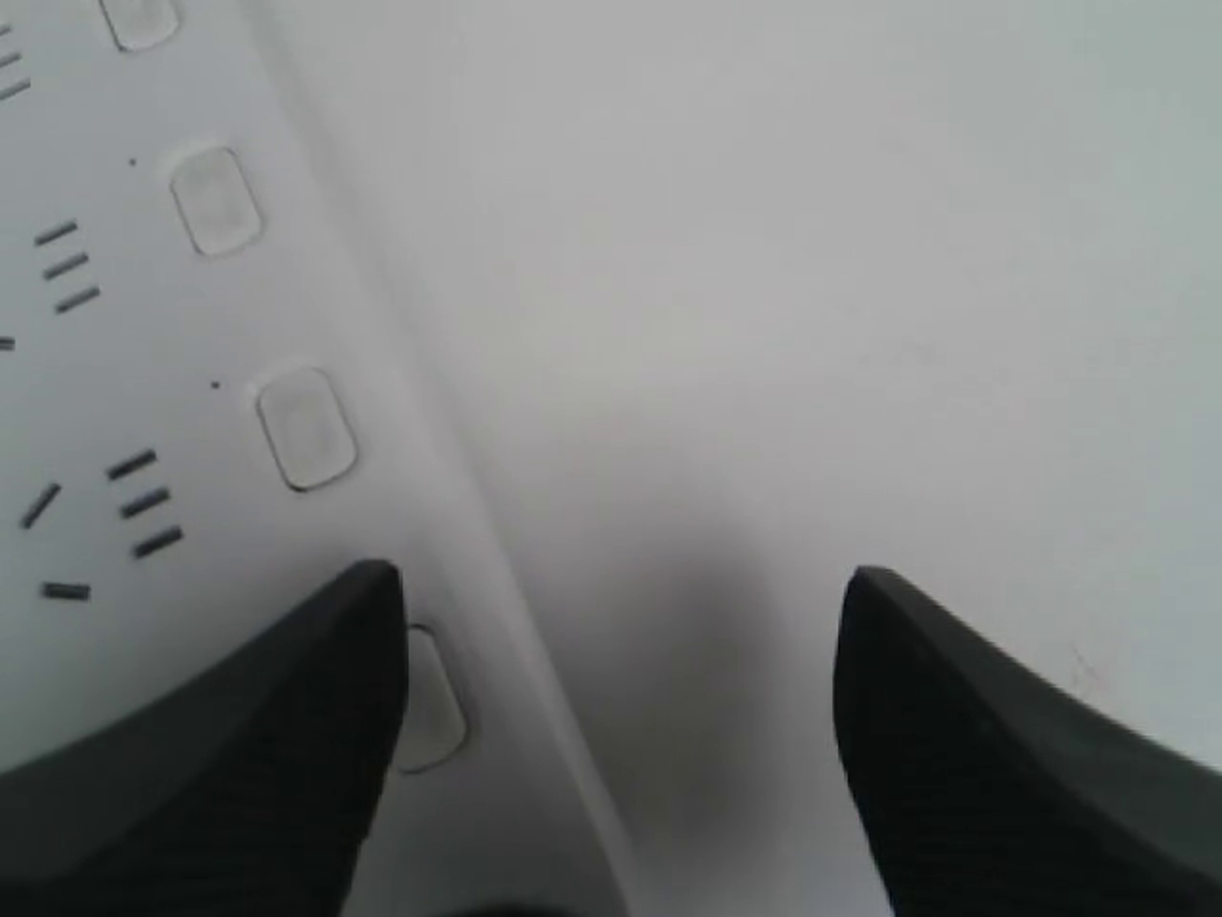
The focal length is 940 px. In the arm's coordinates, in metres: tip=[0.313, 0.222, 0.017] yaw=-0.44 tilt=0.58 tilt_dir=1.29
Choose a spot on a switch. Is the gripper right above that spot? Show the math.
Switch: at (430, 700)
Going straight down, the gripper lands at: (633, 671)
Error right in the picture ≈ -0.026 m
Error up in the picture ≈ -0.003 m
Picture right, in the arm's axes = (cos(yaw), sin(yaw)) = (cos(-0.44), sin(-0.44)) = (0.905, -0.426)
Picture up, in the arm's axes = (-sin(yaw), cos(yaw)) = (0.426, 0.905)
Move = error right * picture right + error up * picture up = -0.026 * (0.905, -0.426) + (-0.003) * (0.426, 0.905) = (-0.025, 0.008) m
New position = tip + move = (0.313, 0.222) + (-0.025, 0.008) = (0.288, 0.230) m
Length of the move = sqrt((-0.025)^2 + 0.008^2) = 0.026 m
Lined up (within 0.02 m)? 0.026 >= 0.02, so no
